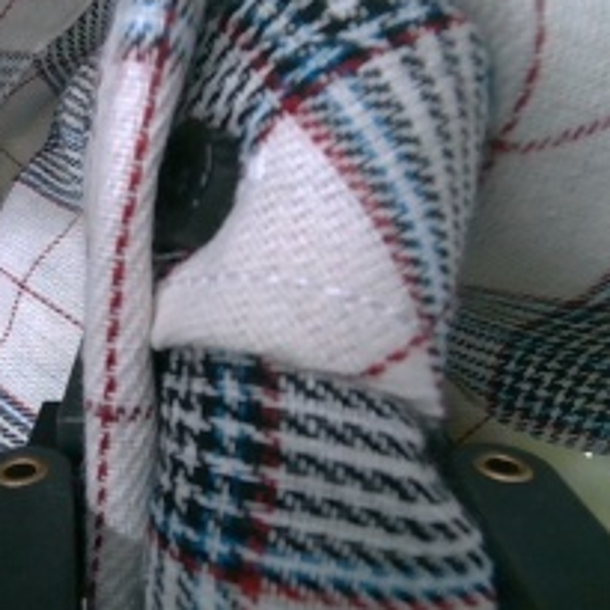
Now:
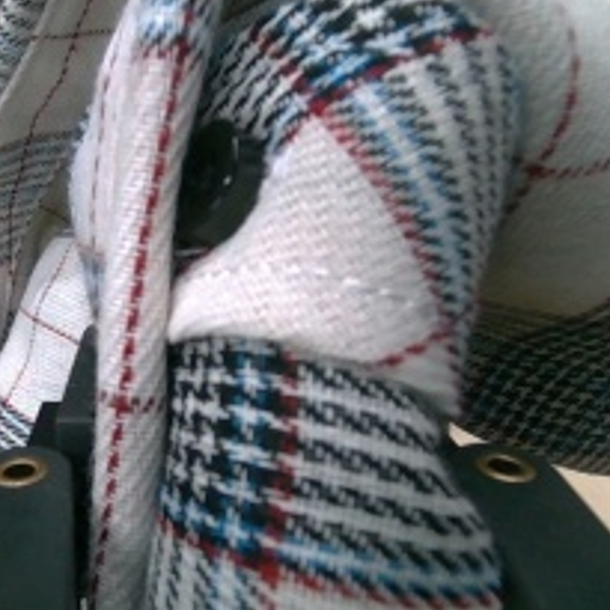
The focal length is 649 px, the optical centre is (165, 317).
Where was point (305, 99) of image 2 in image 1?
moved
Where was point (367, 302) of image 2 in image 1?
moved
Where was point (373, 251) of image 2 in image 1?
moved
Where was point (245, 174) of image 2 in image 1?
moved
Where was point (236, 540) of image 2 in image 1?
moved
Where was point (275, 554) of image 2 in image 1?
moved
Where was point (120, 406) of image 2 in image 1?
moved
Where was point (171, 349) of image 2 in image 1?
moved
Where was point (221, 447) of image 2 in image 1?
moved
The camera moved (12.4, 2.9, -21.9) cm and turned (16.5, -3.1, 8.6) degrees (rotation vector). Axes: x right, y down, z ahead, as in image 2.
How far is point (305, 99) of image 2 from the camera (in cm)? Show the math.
Match in image 1: it moved, so can't triangulate
Depth by eye ≈ 6.0 cm
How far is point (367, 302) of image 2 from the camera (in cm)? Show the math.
Match in image 1: it moved, so can't triangulate
Depth by eye ≈ 5.7 cm
